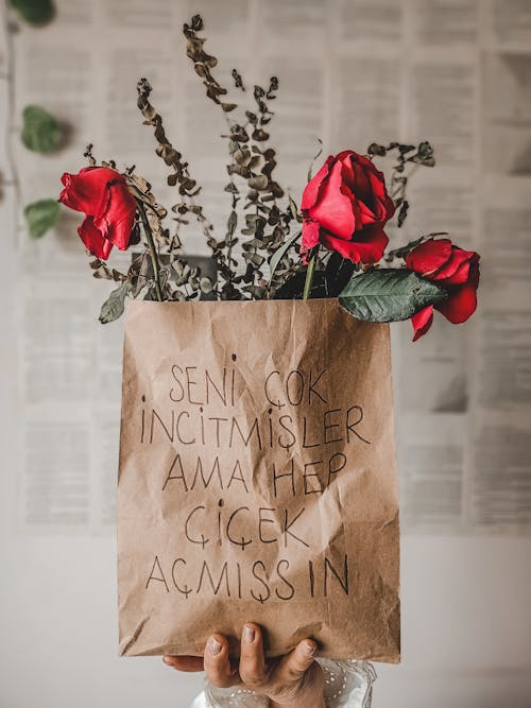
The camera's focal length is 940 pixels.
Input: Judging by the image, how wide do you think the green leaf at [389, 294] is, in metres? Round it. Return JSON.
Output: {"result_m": 0.03}
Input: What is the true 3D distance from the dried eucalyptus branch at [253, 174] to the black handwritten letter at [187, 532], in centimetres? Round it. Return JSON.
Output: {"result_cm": 24}
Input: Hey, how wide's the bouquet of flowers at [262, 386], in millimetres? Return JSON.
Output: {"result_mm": 222}
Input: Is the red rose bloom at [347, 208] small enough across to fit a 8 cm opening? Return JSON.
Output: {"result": true}
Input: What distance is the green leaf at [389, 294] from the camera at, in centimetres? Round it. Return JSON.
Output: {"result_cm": 58}
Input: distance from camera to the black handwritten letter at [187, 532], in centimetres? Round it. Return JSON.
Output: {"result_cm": 60}
